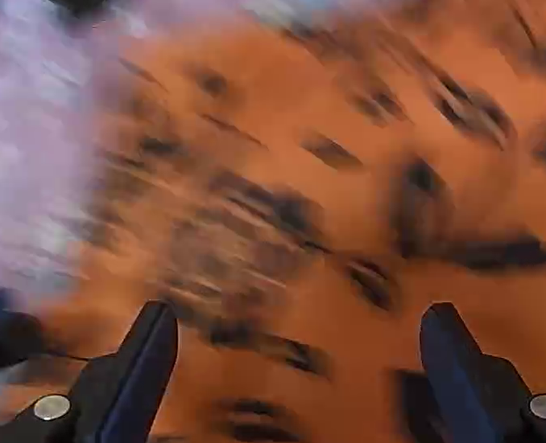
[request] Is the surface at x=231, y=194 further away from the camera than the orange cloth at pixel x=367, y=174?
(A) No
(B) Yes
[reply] B
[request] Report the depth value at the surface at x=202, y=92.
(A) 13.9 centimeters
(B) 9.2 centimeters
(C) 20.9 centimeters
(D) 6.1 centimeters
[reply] C
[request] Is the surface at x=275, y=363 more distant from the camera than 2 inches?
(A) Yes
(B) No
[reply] A
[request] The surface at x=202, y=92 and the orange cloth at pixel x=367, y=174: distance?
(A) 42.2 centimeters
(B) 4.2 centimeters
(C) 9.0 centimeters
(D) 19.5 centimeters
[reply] C
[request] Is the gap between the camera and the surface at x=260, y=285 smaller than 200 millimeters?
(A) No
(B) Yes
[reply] B
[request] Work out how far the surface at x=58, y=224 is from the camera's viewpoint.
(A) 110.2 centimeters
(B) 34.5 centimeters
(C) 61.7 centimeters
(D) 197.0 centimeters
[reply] B
